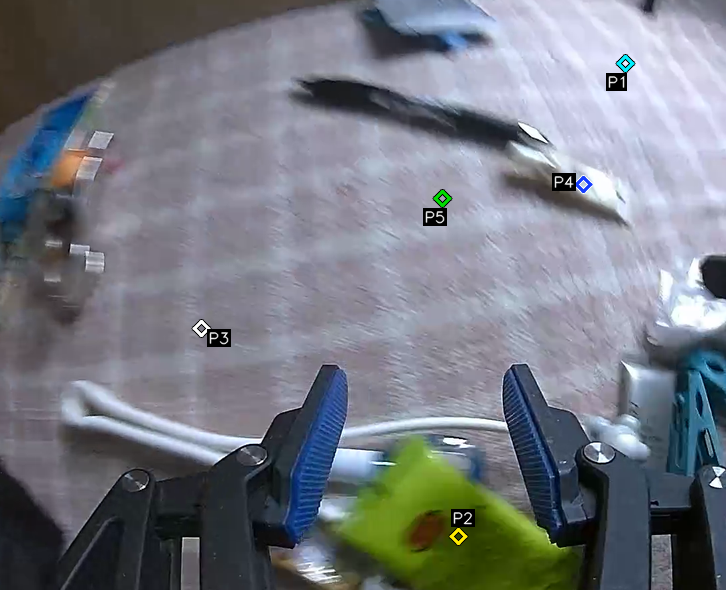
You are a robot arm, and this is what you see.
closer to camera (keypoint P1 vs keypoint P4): keypoint P4
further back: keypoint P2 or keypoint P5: keypoint P5
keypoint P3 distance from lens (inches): 7.0
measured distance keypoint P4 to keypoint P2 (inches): 6.8
